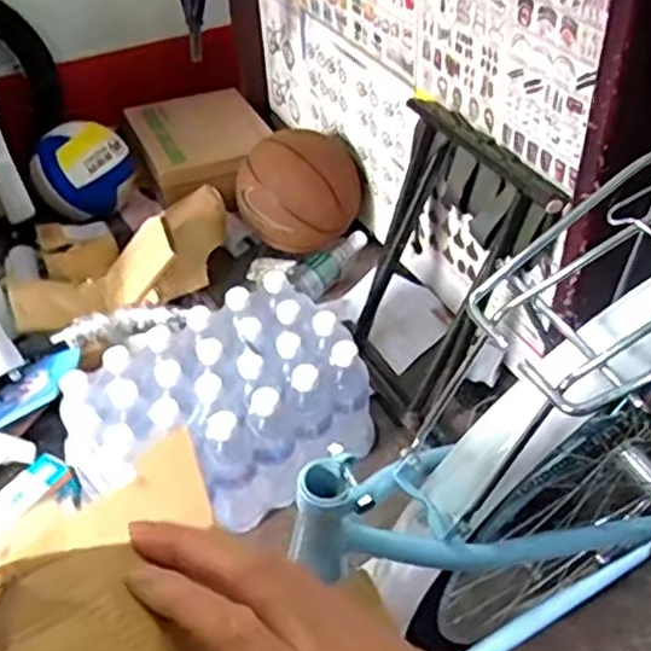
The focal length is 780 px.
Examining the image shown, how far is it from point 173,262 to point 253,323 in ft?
1.021

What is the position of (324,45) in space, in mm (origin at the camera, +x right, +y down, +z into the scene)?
(-2, -524, 1437)

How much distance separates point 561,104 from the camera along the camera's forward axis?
0.917 m

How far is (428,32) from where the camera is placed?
1109mm

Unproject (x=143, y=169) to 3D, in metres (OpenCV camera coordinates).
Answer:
(-0.402, -0.346, 1.734)

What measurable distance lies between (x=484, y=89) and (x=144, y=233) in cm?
64.0

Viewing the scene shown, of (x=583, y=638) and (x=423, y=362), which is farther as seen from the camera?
(x=423, y=362)

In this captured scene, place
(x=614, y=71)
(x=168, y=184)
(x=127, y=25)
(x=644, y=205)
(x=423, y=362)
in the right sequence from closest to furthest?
(x=644, y=205) < (x=614, y=71) < (x=423, y=362) < (x=168, y=184) < (x=127, y=25)

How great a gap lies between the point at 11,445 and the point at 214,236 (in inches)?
18.67

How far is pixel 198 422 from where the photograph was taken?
1.000 m

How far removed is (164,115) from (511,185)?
0.959m

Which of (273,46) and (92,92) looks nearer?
(273,46)

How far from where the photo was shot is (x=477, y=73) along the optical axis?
104.2 cm

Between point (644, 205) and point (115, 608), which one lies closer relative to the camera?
point (115, 608)

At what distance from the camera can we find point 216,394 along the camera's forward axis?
3.342 feet

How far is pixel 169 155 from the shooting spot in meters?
1.564

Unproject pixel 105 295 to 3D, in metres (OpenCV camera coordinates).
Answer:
(-0.400, -0.056, 1.442)

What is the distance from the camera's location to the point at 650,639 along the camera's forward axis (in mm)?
964

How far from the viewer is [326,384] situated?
105.3 centimetres

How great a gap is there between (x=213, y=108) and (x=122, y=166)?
0.234 m

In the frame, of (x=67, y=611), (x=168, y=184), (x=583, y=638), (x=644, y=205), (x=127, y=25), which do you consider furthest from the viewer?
(x=127, y=25)

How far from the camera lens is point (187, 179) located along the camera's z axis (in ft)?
5.031

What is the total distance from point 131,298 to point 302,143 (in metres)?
0.411
